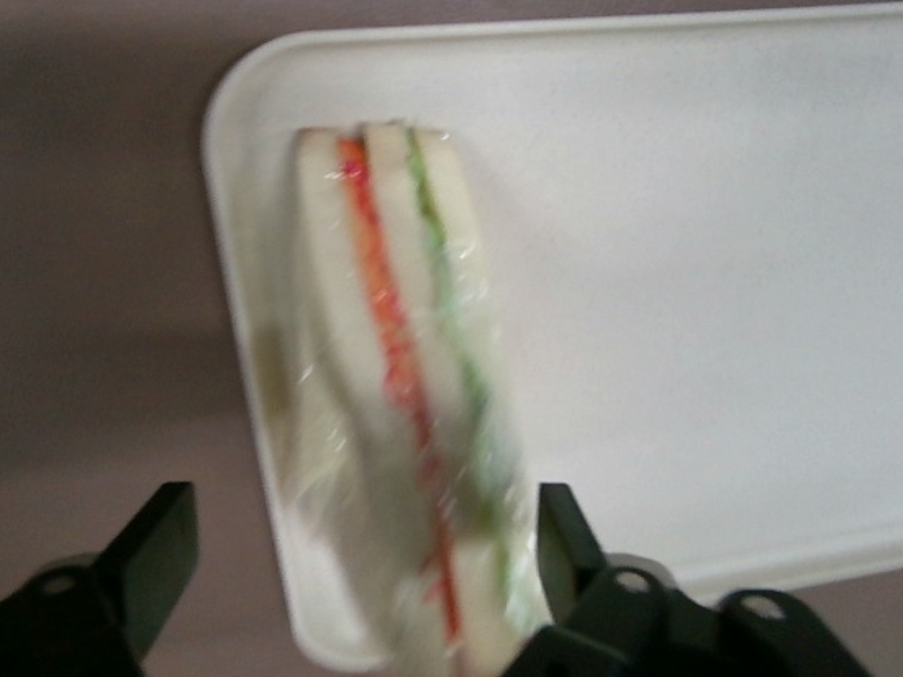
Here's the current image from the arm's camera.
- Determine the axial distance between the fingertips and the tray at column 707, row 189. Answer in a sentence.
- The remaining forward travel before the fingers are even with the tray at column 707, row 189 is 82 mm.
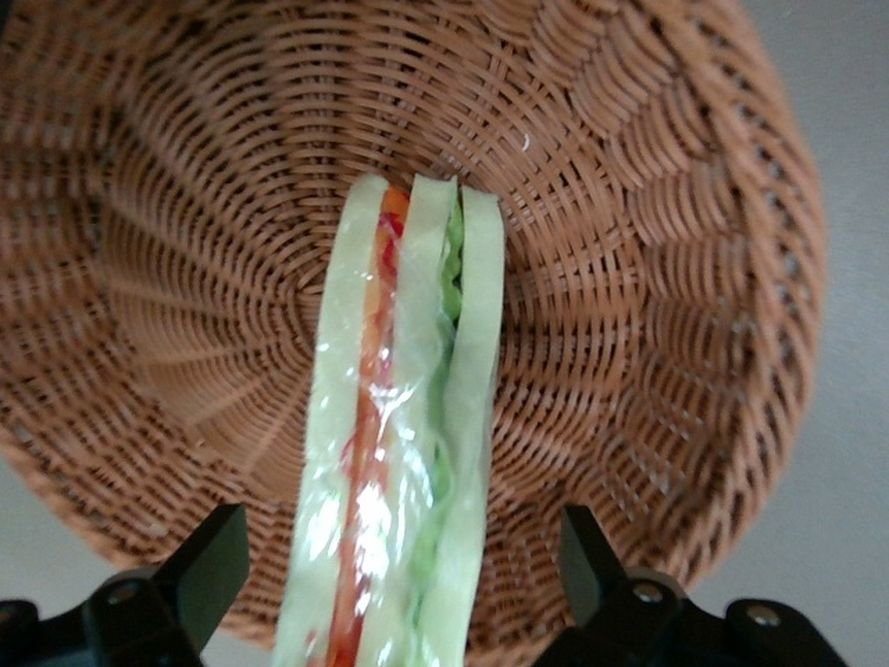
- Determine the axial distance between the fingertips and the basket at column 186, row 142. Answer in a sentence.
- The remaining forward travel before the fingers are even with the basket at column 186, row 142 is 50 mm.
